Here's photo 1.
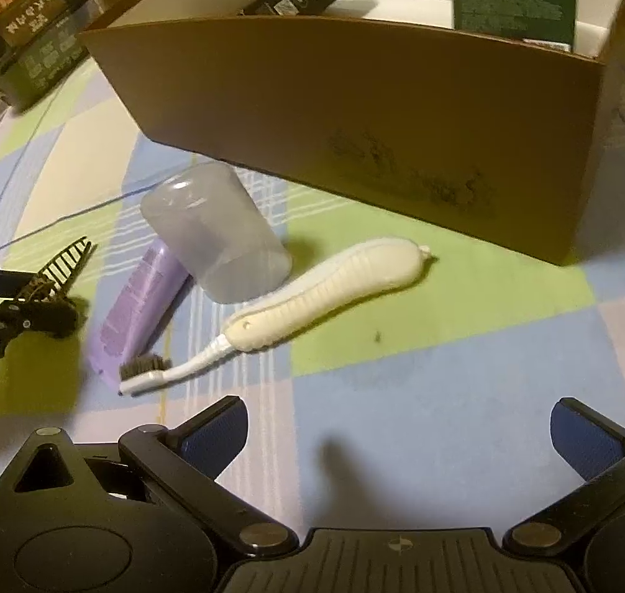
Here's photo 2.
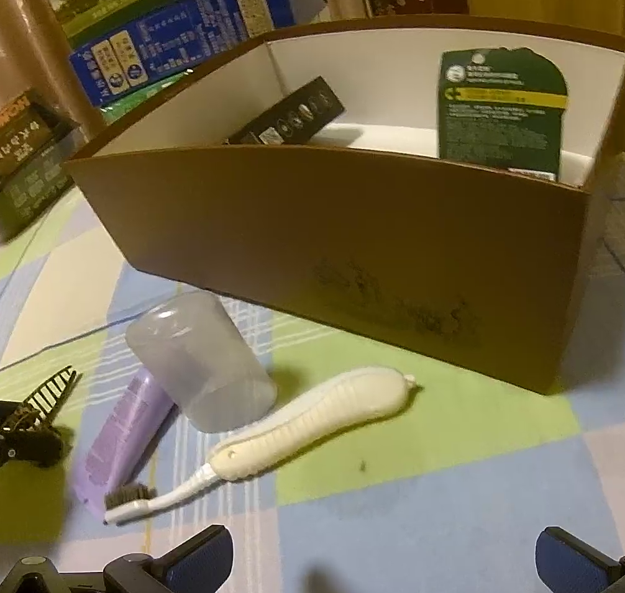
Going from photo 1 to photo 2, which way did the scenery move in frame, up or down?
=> Down.
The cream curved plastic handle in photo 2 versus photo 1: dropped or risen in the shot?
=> Dropped.
